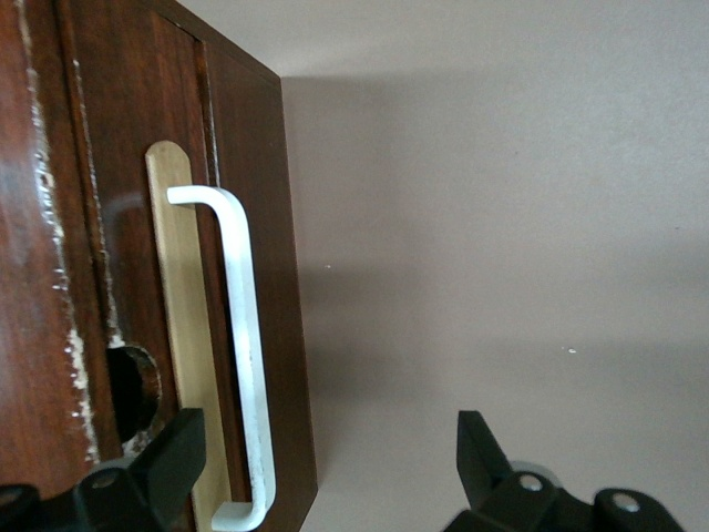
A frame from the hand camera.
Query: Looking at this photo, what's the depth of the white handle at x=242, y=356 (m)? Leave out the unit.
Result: 0.193
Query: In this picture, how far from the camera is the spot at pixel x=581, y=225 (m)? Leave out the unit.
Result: 0.294
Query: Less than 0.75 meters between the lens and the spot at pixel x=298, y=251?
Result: yes
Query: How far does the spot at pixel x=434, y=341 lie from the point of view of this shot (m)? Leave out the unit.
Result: 0.330
